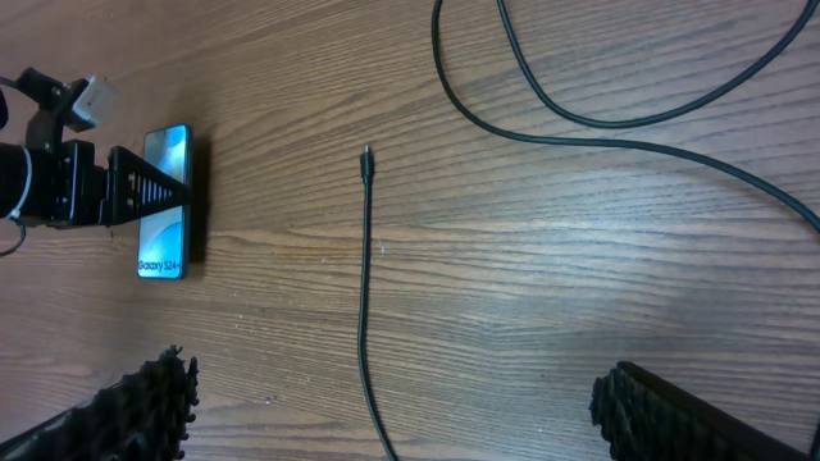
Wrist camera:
Question: Is the phone near (169,142) right of the gripper or left of it?
(A) left (B) right
Answer: A

Question: Tool tip moves 20cm along its heading. Still short of the phone near (169,142) afterwards?
(A) No (B) Yes
Answer: B

